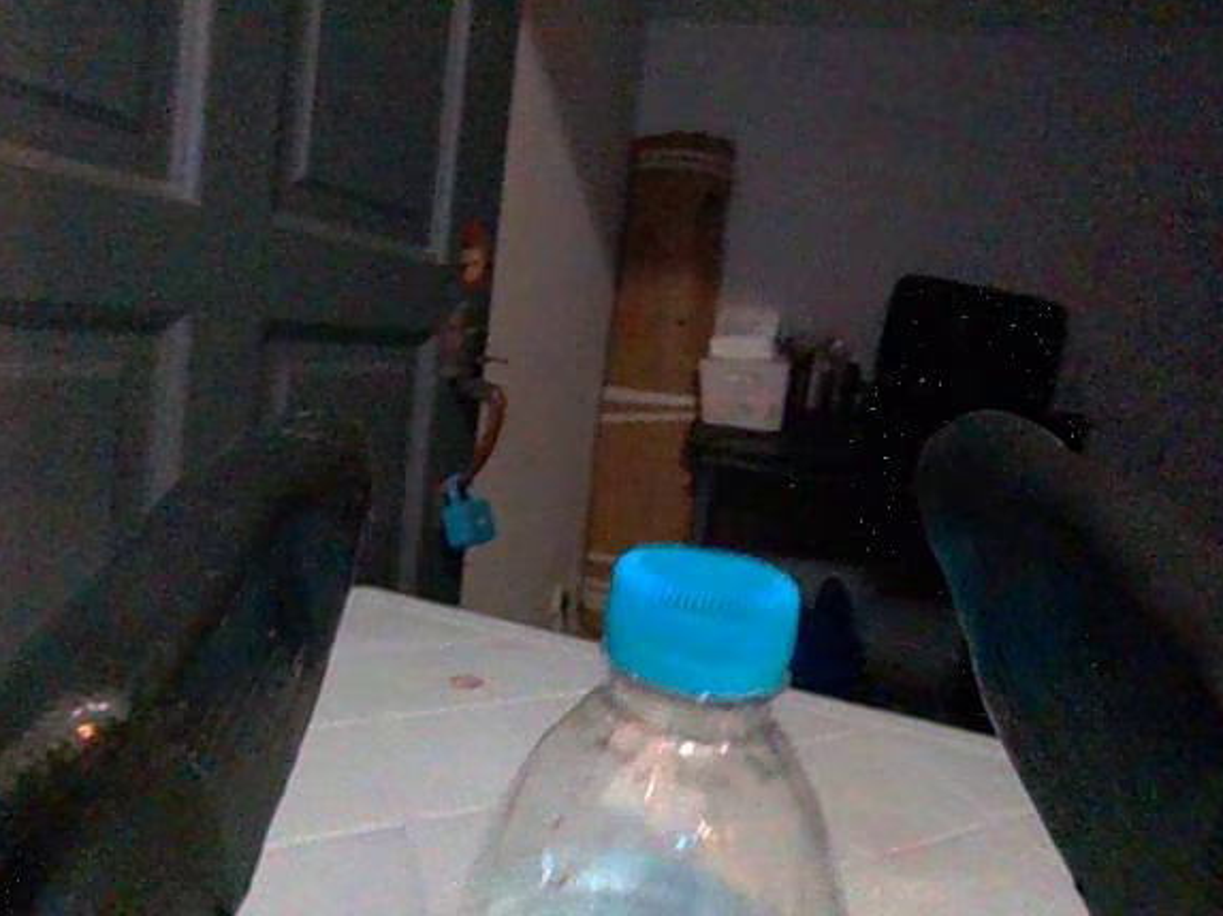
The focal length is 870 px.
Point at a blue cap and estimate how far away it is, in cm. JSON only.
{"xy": [701, 622], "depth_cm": 12.1}
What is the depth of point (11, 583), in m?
0.48
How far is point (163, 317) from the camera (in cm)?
54.9
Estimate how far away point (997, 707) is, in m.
0.09
